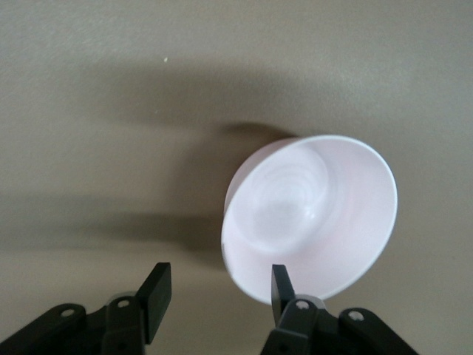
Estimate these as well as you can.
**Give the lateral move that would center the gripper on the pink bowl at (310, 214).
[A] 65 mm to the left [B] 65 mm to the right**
[B]

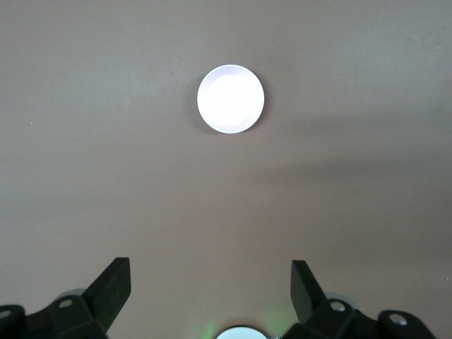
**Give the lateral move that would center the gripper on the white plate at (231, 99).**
16 mm to the right

